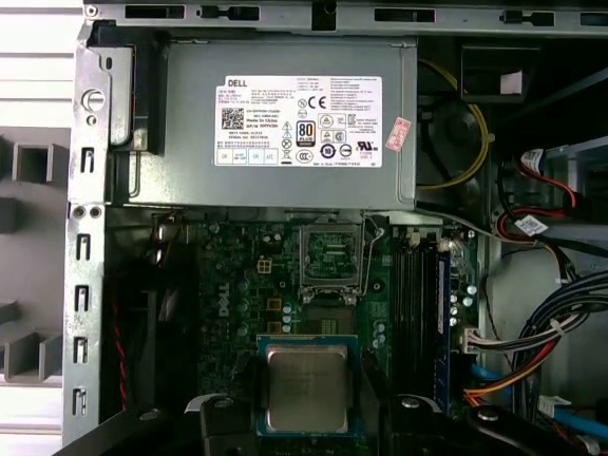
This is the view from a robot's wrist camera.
**Question:** ok so the cpu at [305, 384] and the metal-framed socket at [331, 258], which one is further away from the camera in this shot
Answer in a sentence.
**Answer:** Between the cpu at [305, 384] and the metal-framed socket at [331, 258], the one lying at greater depth is the metal-framed socket.

**Question:** What's the range from the camera to the grey power supply at [289, 124] in centimetres? Answer in a sentence.
**Answer:** The camera sees the grey power supply at [289, 124] at a depth of 19.4cm.

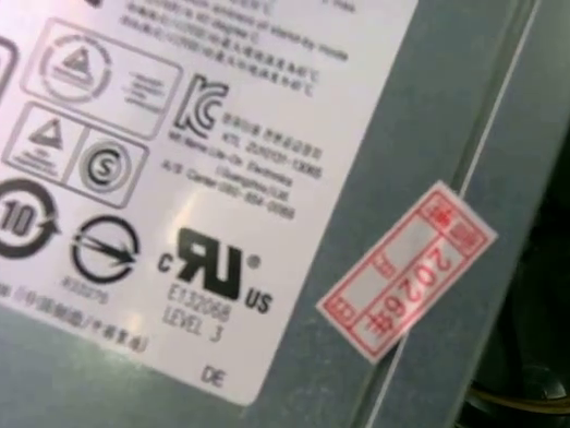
**Question:** What's the range from the camera to the red-and-white sticker at [408, 274] in centimetres? Answer in a sentence.
**Answer:** The camera sees the red-and-white sticker at [408, 274] at a depth of 3.6cm.

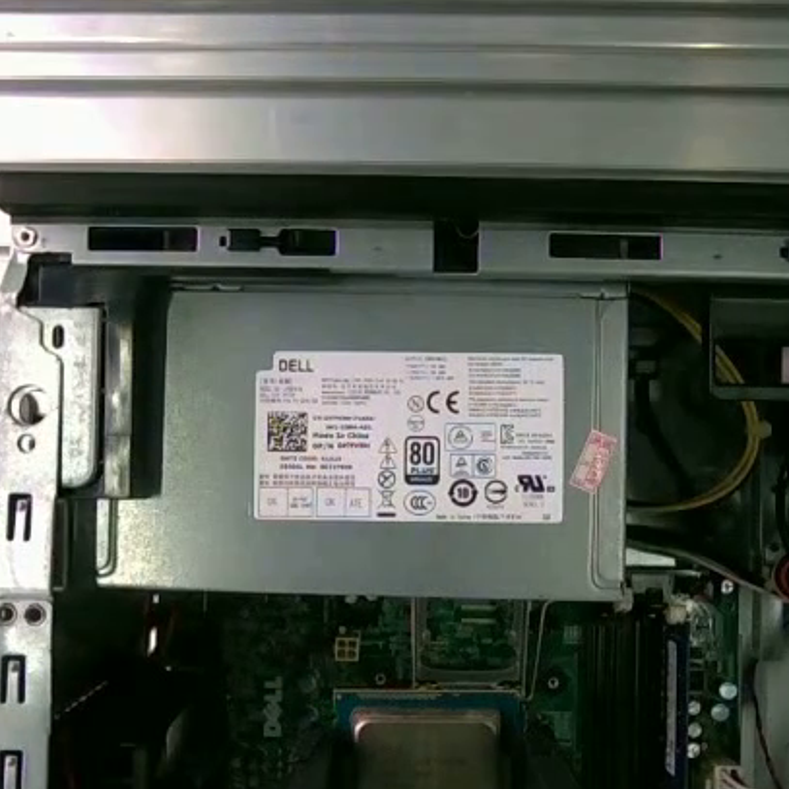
**Question:** What's the range from the camera to the cpu at [427, 786] in centimetres? Answer in a sentence.
**Answer:** The camera sees the cpu at [427, 786] at a depth of 15.0cm.

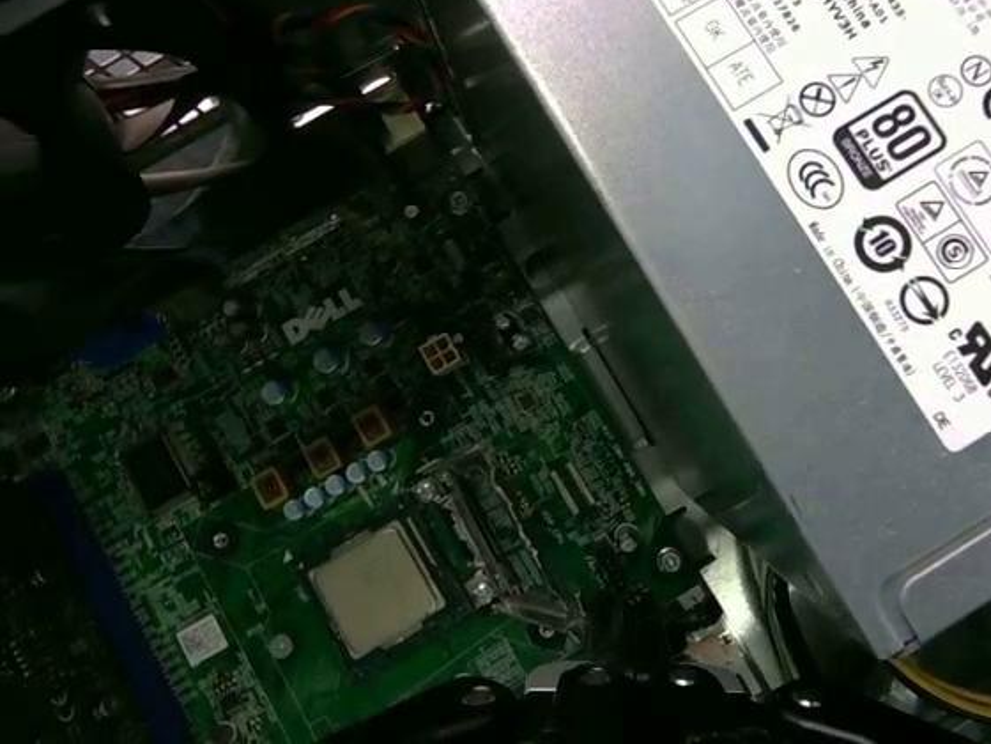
**Question:** What's the range from the camera to the green motherboard at [232, 427] in centimetres? Answer in a sentence.
**Answer:** The camera sees the green motherboard at [232, 427] at a depth of 22.2cm.

